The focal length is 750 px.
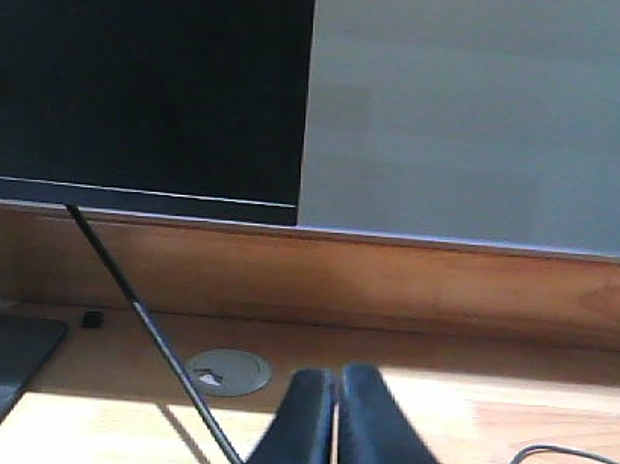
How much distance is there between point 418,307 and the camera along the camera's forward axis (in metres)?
0.650

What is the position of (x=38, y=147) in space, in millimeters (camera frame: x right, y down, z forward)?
(-153, -48, 432)

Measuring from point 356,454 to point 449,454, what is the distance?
0.438 m

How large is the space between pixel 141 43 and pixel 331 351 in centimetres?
30.9

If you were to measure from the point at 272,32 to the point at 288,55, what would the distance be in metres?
0.014

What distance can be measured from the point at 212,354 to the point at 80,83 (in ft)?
0.847

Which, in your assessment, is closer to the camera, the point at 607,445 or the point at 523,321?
the point at 607,445

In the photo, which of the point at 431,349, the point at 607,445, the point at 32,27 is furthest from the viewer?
the point at 431,349

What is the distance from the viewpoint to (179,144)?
42.7 cm

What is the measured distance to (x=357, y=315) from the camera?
2.150 feet

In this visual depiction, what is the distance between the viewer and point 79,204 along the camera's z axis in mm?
441

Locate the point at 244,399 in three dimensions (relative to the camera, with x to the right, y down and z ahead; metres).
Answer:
(-0.047, 0.122, 0.545)

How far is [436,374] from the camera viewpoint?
595 mm

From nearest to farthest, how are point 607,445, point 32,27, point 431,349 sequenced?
point 32,27
point 607,445
point 431,349

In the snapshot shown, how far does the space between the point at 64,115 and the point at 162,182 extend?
64 mm

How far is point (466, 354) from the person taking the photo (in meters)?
0.628

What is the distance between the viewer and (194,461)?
1.549 ft

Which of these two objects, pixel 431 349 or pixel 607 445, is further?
pixel 431 349

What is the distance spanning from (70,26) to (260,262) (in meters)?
0.281

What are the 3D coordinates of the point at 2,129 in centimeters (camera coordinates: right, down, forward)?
(-17.2, -5.8, 43.0)

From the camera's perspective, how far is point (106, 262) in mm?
505

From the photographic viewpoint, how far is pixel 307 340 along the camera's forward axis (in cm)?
63.4

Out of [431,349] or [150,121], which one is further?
[431,349]
